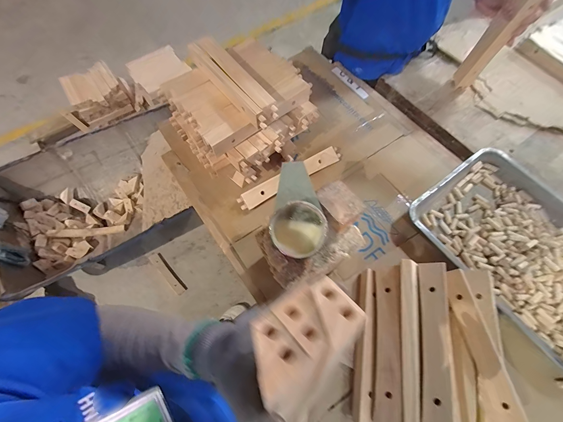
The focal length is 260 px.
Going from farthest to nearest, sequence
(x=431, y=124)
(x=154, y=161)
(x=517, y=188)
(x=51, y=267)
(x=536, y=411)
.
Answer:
(x=154, y=161) → (x=51, y=267) → (x=431, y=124) → (x=517, y=188) → (x=536, y=411)

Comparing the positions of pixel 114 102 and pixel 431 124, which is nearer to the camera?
pixel 431 124

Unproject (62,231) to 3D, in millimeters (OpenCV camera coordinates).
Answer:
(-979, 93, 1179)

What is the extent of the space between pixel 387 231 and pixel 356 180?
5.62 inches

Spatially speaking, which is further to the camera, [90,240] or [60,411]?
[90,240]

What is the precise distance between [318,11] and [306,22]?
140 millimetres

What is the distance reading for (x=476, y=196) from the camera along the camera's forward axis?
0.606 m

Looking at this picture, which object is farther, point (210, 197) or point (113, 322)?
point (210, 197)

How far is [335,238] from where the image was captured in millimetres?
438

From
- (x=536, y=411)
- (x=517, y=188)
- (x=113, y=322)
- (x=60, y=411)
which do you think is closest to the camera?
(x=60, y=411)

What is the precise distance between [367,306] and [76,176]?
1435 mm

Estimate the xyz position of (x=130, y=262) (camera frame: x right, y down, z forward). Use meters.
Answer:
(-0.754, 0.259, 1.319)

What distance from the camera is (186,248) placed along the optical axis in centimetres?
137.0

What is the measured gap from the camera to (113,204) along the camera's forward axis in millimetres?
1293

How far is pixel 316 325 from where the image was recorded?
0.180 metres

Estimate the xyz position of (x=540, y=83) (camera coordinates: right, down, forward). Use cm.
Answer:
(73.0, -35.9, 74.6)

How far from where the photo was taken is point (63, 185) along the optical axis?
1.261 meters

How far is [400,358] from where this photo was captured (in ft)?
1.378

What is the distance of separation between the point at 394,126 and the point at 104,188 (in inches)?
53.74

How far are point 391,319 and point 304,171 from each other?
0.293 meters

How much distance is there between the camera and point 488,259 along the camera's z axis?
53.8cm

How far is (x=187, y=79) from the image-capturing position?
58.0 cm

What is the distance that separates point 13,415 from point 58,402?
0.098 ft
